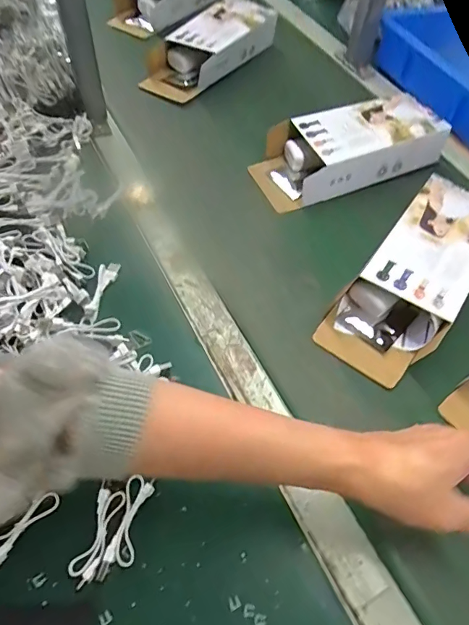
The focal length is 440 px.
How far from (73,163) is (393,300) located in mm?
410

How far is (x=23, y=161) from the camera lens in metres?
0.530

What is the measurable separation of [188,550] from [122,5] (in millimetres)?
867

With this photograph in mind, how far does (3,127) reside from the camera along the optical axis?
1.771ft

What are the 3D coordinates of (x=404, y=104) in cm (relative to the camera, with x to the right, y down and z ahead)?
(23.4, -28.5, 59.8)

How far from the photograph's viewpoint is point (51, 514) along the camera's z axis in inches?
13.50

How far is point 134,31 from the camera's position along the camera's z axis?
0.771 meters

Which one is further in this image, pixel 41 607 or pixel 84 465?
pixel 41 607

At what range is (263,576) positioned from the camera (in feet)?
1.081

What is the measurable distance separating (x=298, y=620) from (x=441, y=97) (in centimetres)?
80.8

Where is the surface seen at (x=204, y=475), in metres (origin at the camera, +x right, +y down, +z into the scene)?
(-0.019, 0.101, 0.271)

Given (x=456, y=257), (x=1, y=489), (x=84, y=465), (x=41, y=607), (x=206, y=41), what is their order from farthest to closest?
1. (x=206, y=41)
2. (x=456, y=257)
3. (x=41, y=607)
4. (x=84, y=465)
5. (x=1, y=489)

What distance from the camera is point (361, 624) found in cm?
31.8

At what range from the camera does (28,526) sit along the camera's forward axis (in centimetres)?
33.7

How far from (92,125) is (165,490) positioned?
487 mm

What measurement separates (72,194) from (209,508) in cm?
38.0

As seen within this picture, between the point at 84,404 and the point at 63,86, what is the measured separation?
538 mm

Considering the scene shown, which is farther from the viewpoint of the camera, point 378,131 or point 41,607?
point 378,131

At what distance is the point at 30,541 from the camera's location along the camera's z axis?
335 mm

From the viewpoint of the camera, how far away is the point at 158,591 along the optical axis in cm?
32.2

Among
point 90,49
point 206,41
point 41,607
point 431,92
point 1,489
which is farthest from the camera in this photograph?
point 431,92

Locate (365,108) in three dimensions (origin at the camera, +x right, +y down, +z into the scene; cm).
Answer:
(17.6, -27.6, 59.0)
